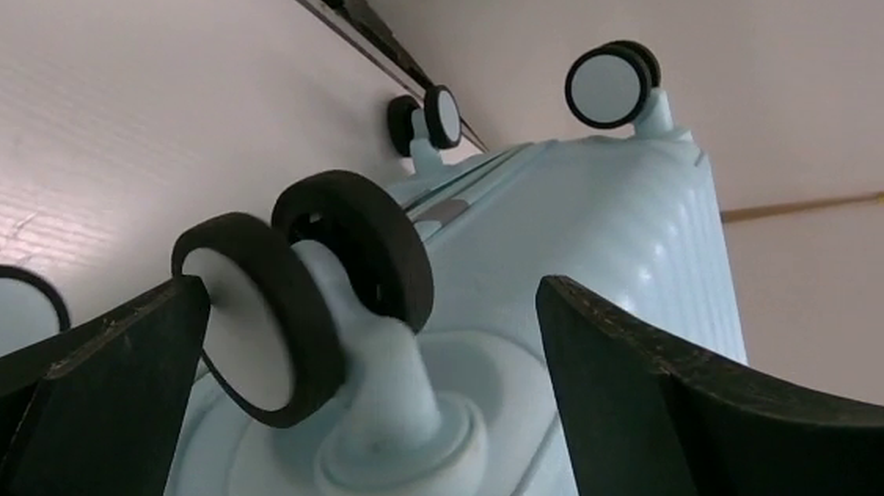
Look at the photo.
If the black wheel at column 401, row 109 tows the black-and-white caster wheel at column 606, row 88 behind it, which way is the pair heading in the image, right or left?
Left.
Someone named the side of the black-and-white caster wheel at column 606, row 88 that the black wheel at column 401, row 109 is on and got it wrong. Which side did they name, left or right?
Right.
